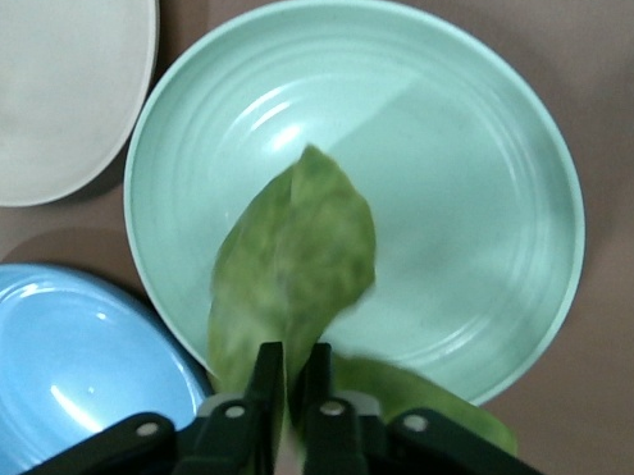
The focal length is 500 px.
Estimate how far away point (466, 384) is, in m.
0.216
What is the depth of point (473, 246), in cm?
20.5
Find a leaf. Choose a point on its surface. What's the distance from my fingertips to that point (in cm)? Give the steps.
Where the fingertips would meet: pixel (295, 368), depth ~ 16.4 cm
Leaf: pixel (295, 259), depth ~ 14.9 cm
Forward = object depth - fingertip depth = 14.9 - 16.4 = -1.5 cm
Right of the fingertips ~ 0.1 cm
Down from the fingertips ~ -3.8 cm
Distance = sqrt(forward**2 + right**2 + down**2) = sqrt((-1.5)**2 + 0.1**2 + (-3.8)**2) = 4.1 cm
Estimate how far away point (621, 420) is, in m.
0.228
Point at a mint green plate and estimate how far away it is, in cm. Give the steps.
Pixel: (451, 147)
Edges: (129, 156), (583, 224)
Apparent size = sqrt((583 - 129)**2 + (224 - 156)**2) = 459 px
Actual size ~ 18.4 cm
Depth = focal length * actual size / apparent size = 500 * 18.4 / 459 = 20.0 cm
